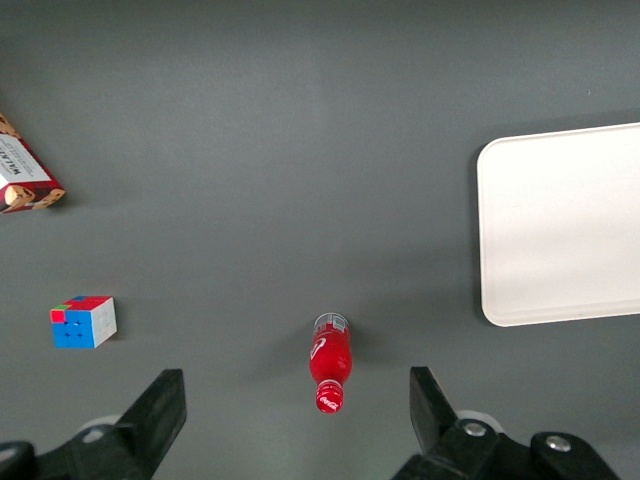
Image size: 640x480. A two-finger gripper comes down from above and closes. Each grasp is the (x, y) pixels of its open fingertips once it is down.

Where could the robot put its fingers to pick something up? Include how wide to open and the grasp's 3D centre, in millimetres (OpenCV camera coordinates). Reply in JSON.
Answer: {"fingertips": [[64, 296], [102, 347]], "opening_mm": 88, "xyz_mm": [-334, 108, 539]}

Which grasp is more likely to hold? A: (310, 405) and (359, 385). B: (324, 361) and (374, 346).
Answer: A

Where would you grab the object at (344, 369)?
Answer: [[306, 393], [356, 376]]

